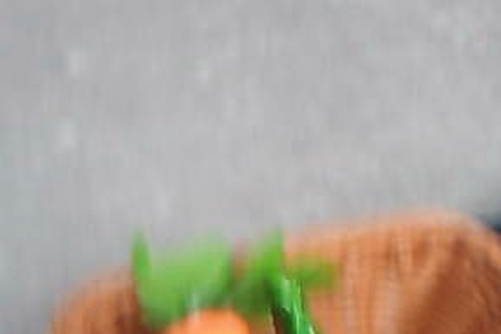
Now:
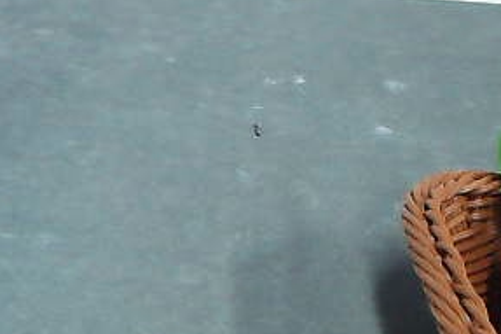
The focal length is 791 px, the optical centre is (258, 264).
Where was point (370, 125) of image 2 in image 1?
[54, 128]
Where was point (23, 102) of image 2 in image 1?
out of view
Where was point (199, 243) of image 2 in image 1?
out of view
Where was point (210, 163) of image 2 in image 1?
out of view
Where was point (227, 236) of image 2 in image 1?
out of view
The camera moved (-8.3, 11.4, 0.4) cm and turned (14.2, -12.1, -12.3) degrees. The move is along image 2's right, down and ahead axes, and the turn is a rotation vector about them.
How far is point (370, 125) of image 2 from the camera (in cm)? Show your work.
Match in image 1: (54, 128)
Lens distortion: small
Corrected for the turn = (54, 128) rotated by (-14.2, 12.1, 12.3) degrees = (238, 305)
Parallax in y = 305 - 125 = 180 px
Pixels from centre = 305 - 264 = 41 px
Depth = (focal length · move down - pixels from centre · move ahead) / parallax = (791 · 11.4 - 41 · 0.4) / 180 = (9017.4 - 16.4) / 180 = 9001 / 180 = 50.0 cm
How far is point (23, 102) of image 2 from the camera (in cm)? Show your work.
Match in image 1: out of view, so can't triangulate
Estimated depth ≈ 48.6 cm
